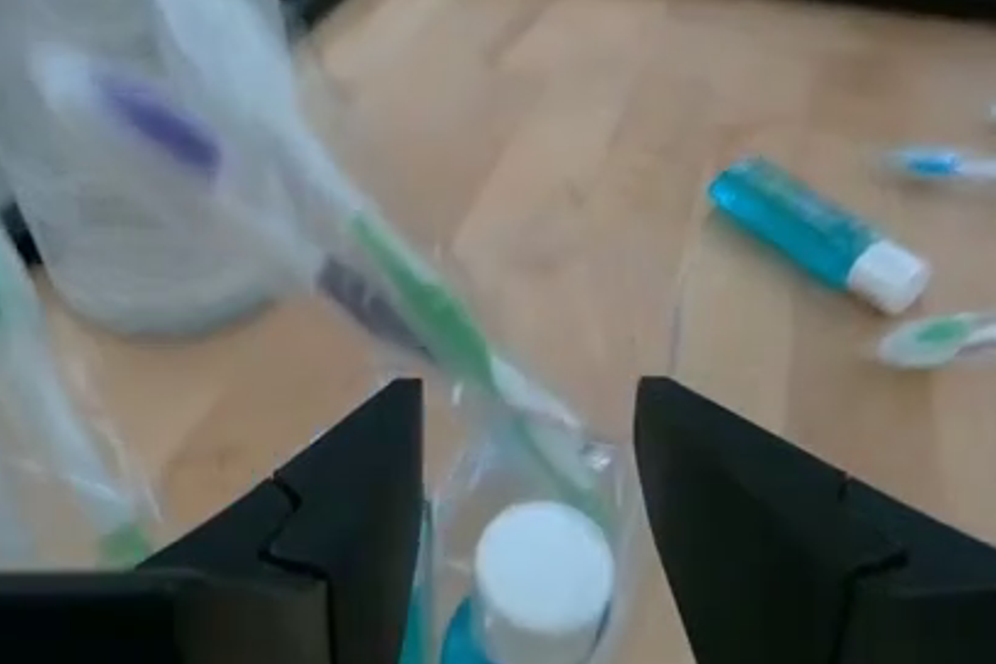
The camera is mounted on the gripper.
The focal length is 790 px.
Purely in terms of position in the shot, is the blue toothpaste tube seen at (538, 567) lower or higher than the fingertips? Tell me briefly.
In the shot, the blue toothpaste tube seen at (538, 567) appears lower than the fingertips.

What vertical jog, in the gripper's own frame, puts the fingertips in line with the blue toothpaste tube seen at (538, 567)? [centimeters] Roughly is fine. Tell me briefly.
Target offset 3 cm down.

